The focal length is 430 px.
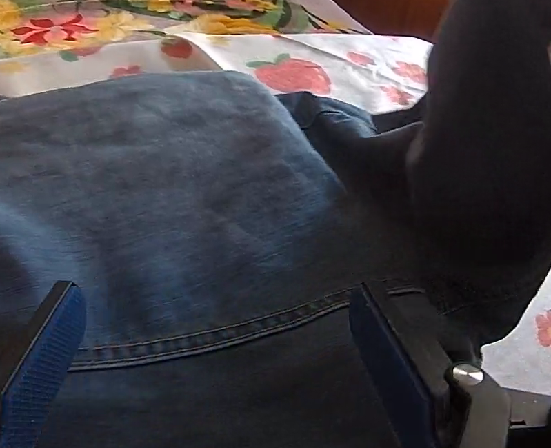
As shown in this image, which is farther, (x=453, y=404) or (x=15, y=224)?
(x=15, y=224)

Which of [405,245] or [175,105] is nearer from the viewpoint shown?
[405,245]

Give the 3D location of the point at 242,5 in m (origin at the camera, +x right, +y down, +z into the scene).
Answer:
(-0.089, -0.675, 1.200)

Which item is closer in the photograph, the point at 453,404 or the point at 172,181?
the point at 453,404

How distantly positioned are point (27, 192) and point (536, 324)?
317mm

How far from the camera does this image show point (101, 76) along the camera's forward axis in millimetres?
333

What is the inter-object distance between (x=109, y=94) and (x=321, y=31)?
1101 millimetres

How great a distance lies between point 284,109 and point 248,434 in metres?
0.19

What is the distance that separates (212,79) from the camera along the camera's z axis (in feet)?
0.84

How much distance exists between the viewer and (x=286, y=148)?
0.778ft

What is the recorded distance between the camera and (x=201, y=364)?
0.534ft

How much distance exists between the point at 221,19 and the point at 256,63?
2.774 feet

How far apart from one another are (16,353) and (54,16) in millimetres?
1223

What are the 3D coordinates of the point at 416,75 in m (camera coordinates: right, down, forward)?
(0.164, -0.163, 0.445)

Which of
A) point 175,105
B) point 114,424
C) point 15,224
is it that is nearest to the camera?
point 114,424

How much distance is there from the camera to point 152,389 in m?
0.15

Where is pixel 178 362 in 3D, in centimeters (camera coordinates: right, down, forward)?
(-3.7, 5.6, 16.2)

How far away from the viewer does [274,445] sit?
5.76 inches

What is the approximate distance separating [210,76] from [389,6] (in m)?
1.75

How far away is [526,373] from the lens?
0.720 ft

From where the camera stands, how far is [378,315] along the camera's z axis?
0.327ft

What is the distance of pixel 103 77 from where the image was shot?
1.089 feet

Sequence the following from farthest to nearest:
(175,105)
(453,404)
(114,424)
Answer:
(175,105) > (114,424) > (453,404)
